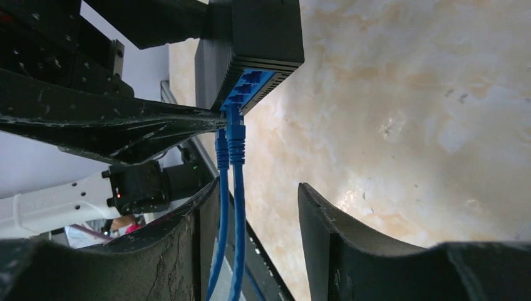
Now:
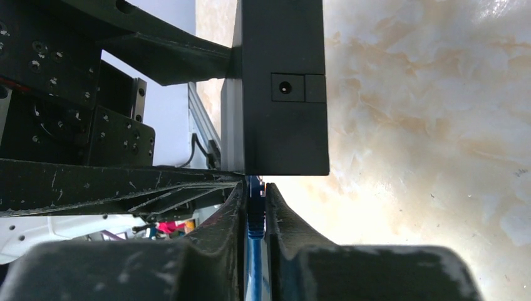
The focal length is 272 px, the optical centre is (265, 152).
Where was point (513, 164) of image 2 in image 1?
[443, 88]
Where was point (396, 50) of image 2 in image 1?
[352, 12]
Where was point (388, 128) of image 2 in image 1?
[349, 82]
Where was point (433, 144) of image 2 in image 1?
[385, 86]
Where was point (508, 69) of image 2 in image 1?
[434, 12]
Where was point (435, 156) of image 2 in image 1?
[387, 96]
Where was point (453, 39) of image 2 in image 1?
out of view
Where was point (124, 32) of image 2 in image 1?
out of view
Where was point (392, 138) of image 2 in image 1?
[353, 89]
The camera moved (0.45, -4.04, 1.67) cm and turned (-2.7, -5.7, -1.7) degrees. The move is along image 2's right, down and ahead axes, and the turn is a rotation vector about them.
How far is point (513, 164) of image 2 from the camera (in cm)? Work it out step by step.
In image 1: (443, 88)
Lens distortion: small
Without the rotation = (443, 88) rotated by (2.7, 5.7, 1.7) degrees = (489, 75)
Disparity in y = 75 − 164 = -89 px
Pixels from centre = 75 − 152 = -77 px
Depth = (focal length × move down − pixels from centre × move ahead) ÷ disparity = (272 × (-4.04) − (-77) × 1.67) ÷ (-89) = (-1098.88 − (-128.59)) ÷ (-89) = -970.29 ÷ (-89) = 10.9 cm
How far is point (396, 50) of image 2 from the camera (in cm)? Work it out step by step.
In image 1: (352, 12)
Lens distortion: small
Without the rotation = (352, 12) rotated by (2.7, 5.7, 1.7) degrees = (390, -7)
Disparity in y = -7 − 50 = -57 px
Pixels from centre = -7 − 152 = -159 px
Depth = (focal length × move down − pixels from centre × move ahead) ÷ disparity = (272 × (-4.04) − (-159) × 1.67) ÷ (-57) = (-1098.88 − (-265.53)) ÷ (-57) = -833.35 ÷ (-57) = 14.6 cm
